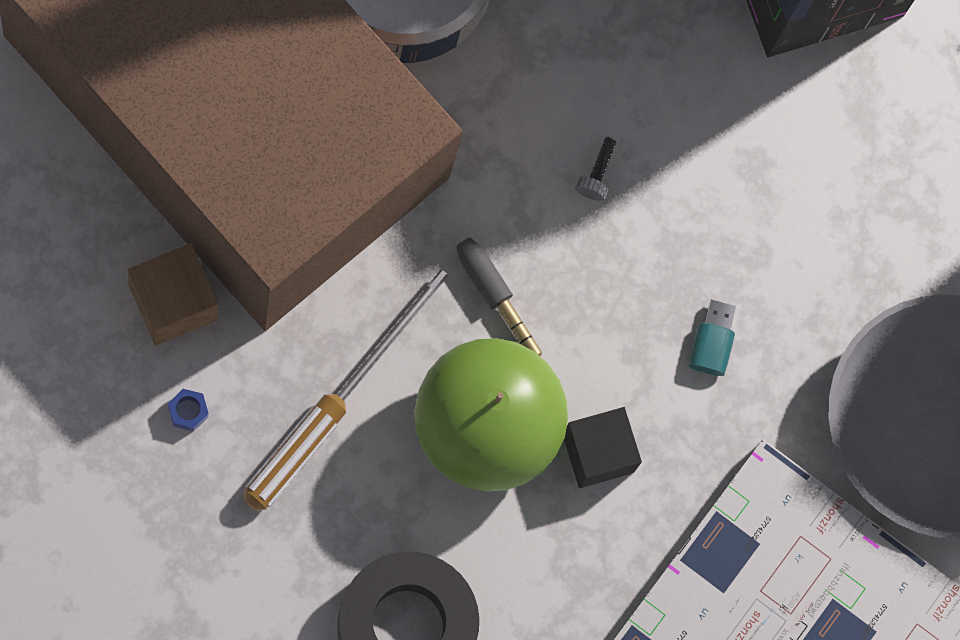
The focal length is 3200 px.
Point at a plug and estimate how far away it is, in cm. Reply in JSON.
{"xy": [714, 340], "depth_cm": 144.1}
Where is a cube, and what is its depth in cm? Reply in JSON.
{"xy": [602, 447], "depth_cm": 140.9}
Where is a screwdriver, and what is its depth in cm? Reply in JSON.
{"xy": [322, 419], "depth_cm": 141.3}
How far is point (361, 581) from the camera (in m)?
1.392
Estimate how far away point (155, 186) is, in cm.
140.6
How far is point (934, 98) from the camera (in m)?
1.489
